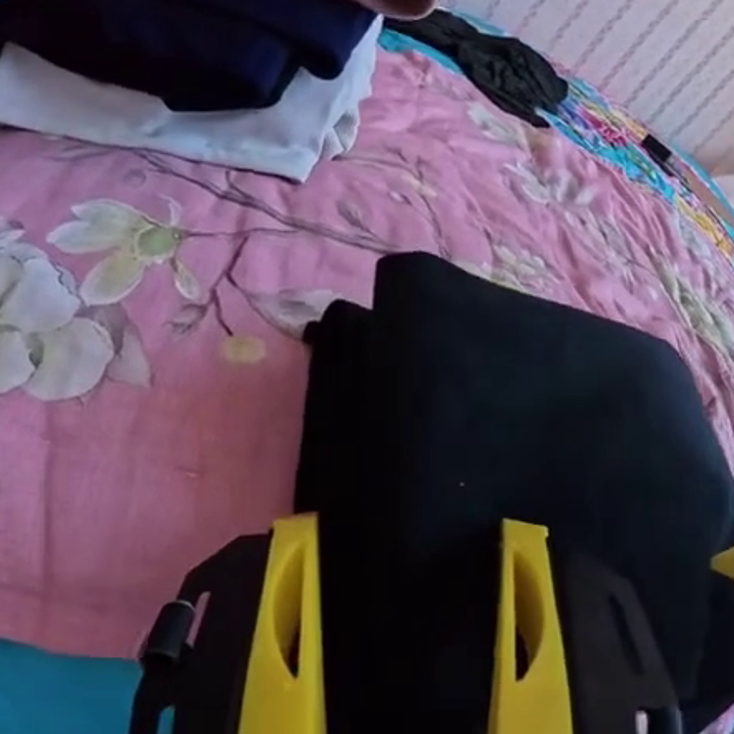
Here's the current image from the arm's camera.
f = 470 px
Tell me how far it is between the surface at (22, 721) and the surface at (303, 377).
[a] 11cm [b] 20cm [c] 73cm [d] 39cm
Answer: [b]
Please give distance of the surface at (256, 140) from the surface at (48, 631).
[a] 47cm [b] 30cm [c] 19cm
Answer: [b]
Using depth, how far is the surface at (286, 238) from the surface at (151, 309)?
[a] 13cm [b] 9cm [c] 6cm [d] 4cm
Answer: [b]
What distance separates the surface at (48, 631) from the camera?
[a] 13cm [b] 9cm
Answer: [a]
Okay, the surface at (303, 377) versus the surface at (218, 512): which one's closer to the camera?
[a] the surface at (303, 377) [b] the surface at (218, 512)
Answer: [b]
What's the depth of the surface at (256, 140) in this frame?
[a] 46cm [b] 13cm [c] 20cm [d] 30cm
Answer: [d]
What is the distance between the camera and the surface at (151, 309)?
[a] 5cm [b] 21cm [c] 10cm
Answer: [b]
